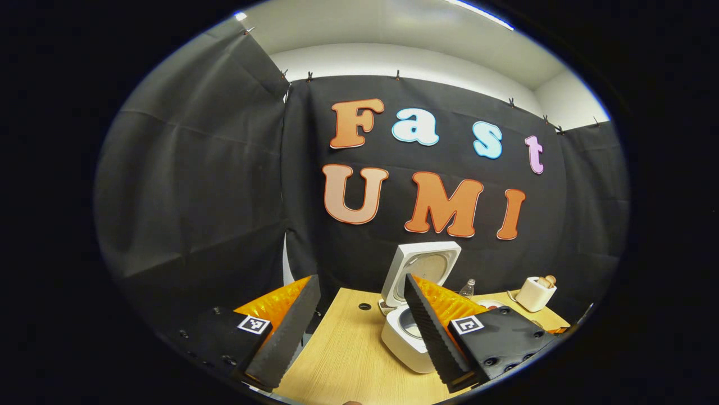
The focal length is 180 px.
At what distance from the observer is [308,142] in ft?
3.073

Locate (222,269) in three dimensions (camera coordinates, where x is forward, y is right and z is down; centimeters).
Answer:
(46.0, -48.9, 26.0)

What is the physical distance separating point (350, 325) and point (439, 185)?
0.776m

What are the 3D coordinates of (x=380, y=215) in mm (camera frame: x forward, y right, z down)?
(853, 96, 54)

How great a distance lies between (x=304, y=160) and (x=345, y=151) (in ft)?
0.824

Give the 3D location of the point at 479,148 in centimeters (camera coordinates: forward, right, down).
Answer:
(72.3, 60.2, -32.3)

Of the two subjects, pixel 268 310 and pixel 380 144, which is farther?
pixel 380 144

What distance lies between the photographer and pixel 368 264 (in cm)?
89.4

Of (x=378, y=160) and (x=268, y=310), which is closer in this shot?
(x=268, y=310)

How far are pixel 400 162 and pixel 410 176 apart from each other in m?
0.085

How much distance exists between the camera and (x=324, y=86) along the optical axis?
86.5 centimetres

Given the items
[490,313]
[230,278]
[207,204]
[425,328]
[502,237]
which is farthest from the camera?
[502,237]

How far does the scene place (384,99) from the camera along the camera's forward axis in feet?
2.648

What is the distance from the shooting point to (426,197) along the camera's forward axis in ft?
2.593

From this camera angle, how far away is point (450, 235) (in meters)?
0.780

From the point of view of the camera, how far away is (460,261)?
771 mm

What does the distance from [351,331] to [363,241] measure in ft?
1.650

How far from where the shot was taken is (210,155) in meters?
0.426

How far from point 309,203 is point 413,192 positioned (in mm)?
558

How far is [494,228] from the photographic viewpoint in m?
0.727

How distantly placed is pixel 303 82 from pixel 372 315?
5.029 feet

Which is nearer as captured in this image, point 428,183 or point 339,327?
point 339,327

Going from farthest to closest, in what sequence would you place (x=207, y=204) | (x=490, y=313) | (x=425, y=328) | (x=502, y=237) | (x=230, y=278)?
(x=502, y=237) → (x=230, y=278) → (x=207, y=204) → (x=425, y=328) → (x=490, y=313)
